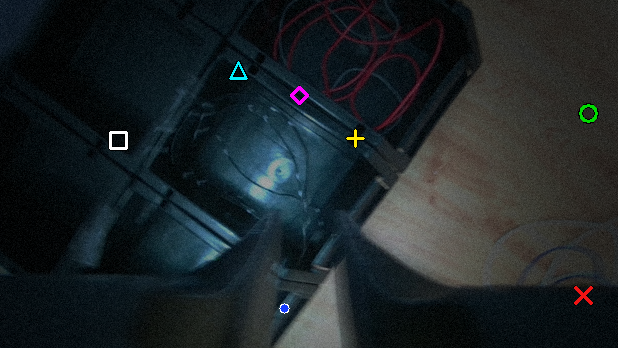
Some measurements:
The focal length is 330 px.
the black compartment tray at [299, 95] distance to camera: 0.244 m
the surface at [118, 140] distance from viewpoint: 0.261 m
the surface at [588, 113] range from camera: 0.315 m
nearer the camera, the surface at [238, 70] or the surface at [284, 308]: The surface at [238, 70]
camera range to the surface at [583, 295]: 0.032 m
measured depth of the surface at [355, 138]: 0.246 m
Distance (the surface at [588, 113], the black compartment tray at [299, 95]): 0.284 m
